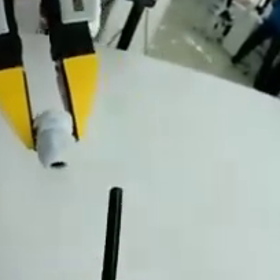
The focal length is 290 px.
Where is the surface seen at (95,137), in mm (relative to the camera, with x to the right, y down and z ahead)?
(-60, -3, 390)

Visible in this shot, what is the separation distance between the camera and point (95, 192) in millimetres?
322

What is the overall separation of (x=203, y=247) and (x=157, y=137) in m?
0.186

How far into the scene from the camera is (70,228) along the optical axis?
0.274 m

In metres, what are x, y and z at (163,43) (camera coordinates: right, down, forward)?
(0.301, -1.117, 3.247)

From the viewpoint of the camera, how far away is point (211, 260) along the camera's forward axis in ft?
1.053

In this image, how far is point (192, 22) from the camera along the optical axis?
4.514 metres

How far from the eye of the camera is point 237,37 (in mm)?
3859

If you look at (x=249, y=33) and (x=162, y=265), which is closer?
(x=162, y=265)

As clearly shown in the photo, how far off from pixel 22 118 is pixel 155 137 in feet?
1.031

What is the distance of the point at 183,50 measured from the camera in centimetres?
335.5

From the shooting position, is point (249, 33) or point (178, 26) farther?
point (178, 26)

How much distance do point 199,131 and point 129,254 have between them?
0.302 metres

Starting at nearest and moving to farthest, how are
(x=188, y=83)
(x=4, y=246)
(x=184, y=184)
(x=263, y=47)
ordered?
(x=4, y=246)
(x=184, y=184)
(x=188, y=83)
(x=263, y=47)

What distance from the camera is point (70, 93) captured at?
0.158 metres

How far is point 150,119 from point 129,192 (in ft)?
0.552

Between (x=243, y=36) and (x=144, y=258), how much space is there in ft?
13.424

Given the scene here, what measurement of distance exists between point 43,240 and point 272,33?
3671 millimetres

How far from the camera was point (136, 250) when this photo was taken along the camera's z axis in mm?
288

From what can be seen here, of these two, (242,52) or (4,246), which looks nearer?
(4,246)

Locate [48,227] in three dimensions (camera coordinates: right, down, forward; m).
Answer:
(-0.087, 0.085, 0.264)

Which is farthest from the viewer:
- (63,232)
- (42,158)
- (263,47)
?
(263,47)

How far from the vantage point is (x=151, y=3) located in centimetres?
69.3
